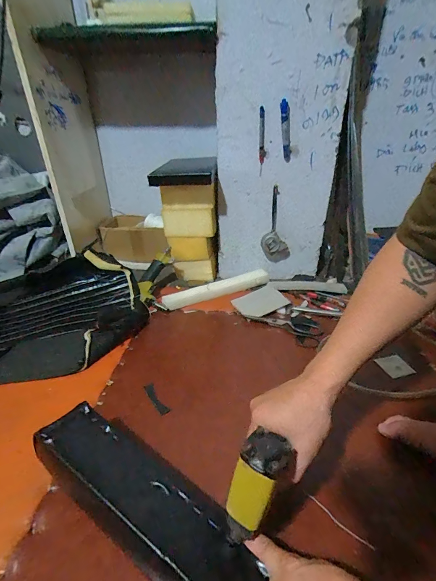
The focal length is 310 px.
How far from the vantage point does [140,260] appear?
3.552 feet

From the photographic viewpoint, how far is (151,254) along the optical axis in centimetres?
108.7

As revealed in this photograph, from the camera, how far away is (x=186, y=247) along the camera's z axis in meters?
0.93

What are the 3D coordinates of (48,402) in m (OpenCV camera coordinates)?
(-0.339, 0.225, 0.616)

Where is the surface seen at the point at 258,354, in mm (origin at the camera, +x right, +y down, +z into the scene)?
(94, 151, 725)

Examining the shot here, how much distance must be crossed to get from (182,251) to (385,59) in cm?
86.5

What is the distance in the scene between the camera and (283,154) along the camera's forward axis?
85.8 centimetres

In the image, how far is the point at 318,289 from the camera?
0.94 meters

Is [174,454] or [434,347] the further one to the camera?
[434,347]

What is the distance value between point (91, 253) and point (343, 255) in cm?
77.5

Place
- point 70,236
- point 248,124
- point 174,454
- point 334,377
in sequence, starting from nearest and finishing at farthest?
point 334,377 → point 174,454 → point 248,124 → point 70,236

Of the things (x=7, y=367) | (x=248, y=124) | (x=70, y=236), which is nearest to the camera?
(x=7, y=367)

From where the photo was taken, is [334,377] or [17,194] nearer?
[334,377]

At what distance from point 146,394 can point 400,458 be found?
1.489ft

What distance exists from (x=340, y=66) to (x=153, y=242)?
726 mm

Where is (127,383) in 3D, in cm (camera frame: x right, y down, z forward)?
(-19.1, 19.6, 65.1)

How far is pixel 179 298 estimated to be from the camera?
34.26 inches

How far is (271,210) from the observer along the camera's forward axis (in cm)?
92.9

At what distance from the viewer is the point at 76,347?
2.279 feet

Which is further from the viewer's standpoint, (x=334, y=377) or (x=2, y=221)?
(x=2, y=221)

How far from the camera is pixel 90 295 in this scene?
86.7 centimetres

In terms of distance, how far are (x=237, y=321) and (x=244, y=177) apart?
0.41 m

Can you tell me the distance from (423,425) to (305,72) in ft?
2.74
